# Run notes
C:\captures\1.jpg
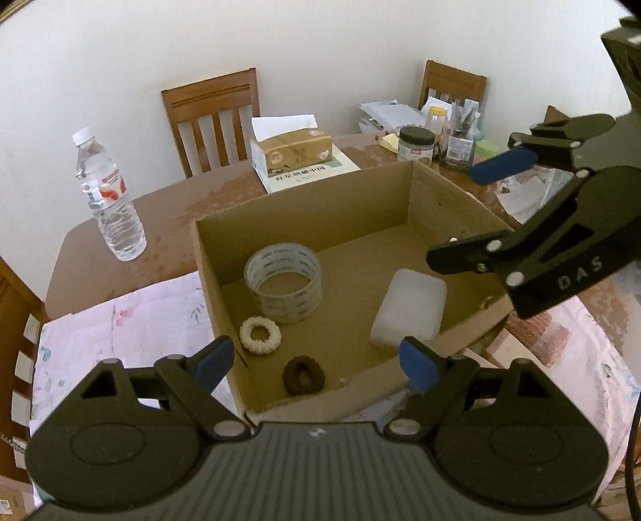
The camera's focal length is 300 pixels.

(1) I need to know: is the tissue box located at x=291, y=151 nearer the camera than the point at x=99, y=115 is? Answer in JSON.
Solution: {"result": true}
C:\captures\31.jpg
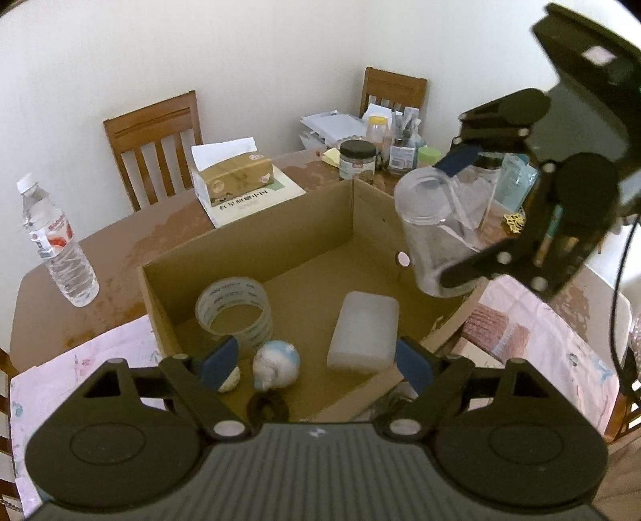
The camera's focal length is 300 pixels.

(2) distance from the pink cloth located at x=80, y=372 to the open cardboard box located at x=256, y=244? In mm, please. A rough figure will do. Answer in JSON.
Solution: {"result_mm": 287}
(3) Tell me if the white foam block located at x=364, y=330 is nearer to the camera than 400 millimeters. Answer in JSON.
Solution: {"result": true}
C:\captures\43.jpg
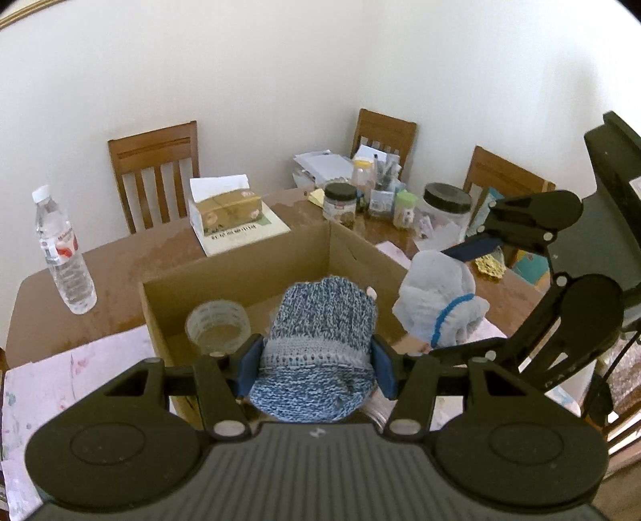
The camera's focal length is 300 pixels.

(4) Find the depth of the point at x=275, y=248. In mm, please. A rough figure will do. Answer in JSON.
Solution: {"result_mm": 408}
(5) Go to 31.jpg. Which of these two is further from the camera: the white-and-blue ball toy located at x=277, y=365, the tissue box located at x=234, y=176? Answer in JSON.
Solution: {"result": "tissue box"}
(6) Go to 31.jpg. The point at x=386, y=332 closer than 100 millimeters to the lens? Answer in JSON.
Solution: {"result": false}
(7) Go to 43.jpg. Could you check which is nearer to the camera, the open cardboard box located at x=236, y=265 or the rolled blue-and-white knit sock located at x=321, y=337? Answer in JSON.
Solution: {"result": "rolled blue-and-white knit sock"}
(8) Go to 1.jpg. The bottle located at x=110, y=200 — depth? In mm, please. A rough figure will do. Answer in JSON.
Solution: {"result_mm": 341}
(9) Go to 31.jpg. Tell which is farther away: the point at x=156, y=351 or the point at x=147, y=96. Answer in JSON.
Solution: {"result": "point at x=147, y=96"}
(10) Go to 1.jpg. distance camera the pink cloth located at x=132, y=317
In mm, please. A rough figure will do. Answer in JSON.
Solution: {"result_mm": 325}
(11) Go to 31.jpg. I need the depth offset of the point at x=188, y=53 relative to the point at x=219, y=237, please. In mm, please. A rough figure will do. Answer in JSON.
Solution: {"result_mm": 550}
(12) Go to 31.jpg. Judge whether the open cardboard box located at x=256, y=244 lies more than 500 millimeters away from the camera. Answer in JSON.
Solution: {"result": false}
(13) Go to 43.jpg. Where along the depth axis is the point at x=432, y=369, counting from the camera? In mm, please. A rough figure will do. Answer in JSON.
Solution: {"result_mm": 88}
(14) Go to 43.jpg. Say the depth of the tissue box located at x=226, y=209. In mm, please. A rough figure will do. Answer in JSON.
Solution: {"result_mm": 546}
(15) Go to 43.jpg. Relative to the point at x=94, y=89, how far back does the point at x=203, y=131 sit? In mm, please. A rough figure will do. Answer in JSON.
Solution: {"result_mm": 385}
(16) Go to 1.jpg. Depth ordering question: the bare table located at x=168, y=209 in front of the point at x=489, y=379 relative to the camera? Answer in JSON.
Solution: {"result": false}
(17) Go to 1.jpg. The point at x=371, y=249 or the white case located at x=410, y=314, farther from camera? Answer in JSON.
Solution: {"result": "point at x=371, y=249"}
